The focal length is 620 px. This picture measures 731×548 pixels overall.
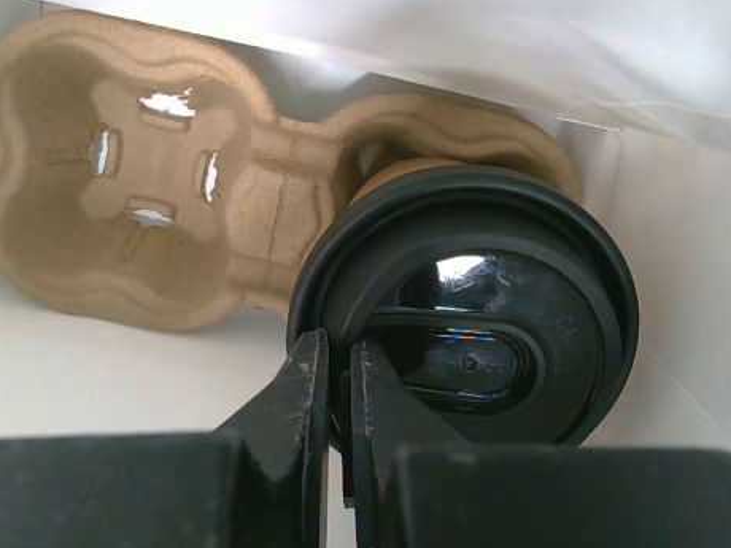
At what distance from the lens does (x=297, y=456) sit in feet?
0.256

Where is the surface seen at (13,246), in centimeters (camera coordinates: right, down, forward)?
(-13.3, -1.0, 23.1)

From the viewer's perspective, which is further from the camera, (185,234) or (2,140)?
(185,234)

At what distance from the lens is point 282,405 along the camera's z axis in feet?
0.316

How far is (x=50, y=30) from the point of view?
0.746ft

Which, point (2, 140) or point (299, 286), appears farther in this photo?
point (2, 140)

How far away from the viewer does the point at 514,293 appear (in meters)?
0.144

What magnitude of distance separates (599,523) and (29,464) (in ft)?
0.099

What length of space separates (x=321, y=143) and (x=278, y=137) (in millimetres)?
15

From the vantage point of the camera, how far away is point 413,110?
22.3 cm

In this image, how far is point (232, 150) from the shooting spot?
0.248 m

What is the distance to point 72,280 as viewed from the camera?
239 millimetres

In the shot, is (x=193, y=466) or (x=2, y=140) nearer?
(x=193, y=466)

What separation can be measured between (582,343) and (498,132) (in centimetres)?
10.2

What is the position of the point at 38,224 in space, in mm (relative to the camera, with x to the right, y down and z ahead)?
(-124, -19, 233)

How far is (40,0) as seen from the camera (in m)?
0.229

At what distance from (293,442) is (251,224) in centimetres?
14.9

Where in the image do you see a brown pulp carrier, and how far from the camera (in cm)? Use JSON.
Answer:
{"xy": [115, 194], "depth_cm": 25.5}
